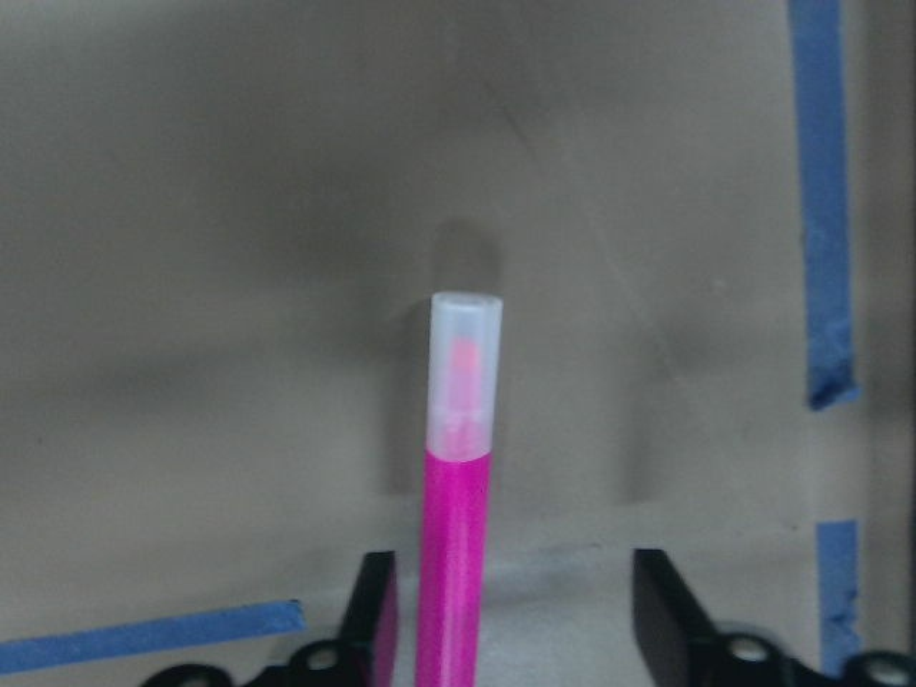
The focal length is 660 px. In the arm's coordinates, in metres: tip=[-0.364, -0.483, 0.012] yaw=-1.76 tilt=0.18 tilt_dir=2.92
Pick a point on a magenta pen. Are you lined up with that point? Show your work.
Magenta pen: pixel (465, 321)
Spot straight below the gripper: (507, 533)
Gap right in the picture ≈ -0.010 m
Gap up in the picture ≈ 0.064 m
Picture right, in the arm's axes = (cos(yaw), sin(yaw)) = (cos(-1.76), sin(-1.76)) = (-0.188, -0.982)
Picture up, in the arm's axes = (-sin(yaw), cos(yaw)) = (0.982, -0.188)
Move = gap right · picture right + gap up · picture up = -0.010 · (-0.188, -0.982) + 0.064 · (0.982, -0.188) = (0.065, -0.002) m
Goal = tip + move = (-0.364, -0.483) + (0.065, -0.002) = (-0.299, -0.485) m
Distance to move = √(0.065² + (-0.002)²) = 0.065 m
Lined up (within 0.02 m)? 0.065 ≥ 0.02, so no
